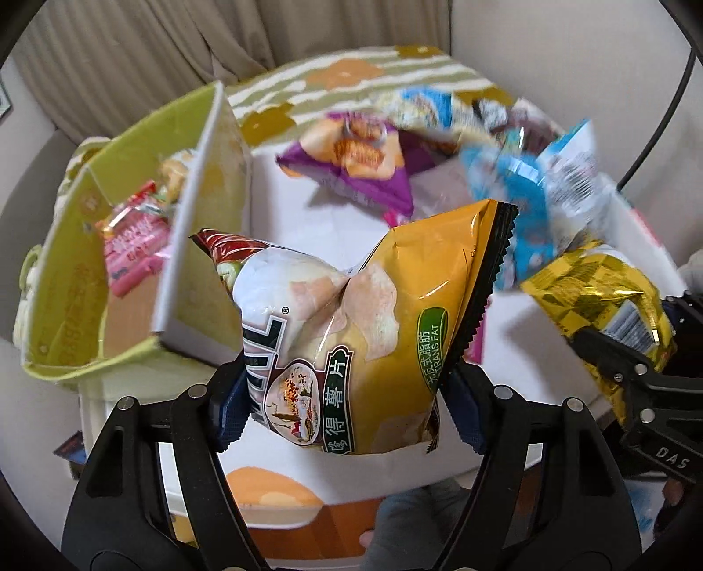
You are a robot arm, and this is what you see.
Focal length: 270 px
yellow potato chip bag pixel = [378, 308]
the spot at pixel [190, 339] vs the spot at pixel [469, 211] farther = spot at pixel [190, 339]
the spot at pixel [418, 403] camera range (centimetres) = 8.4
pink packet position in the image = [132, 246]
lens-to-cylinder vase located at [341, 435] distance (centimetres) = no cylinder vase in this image
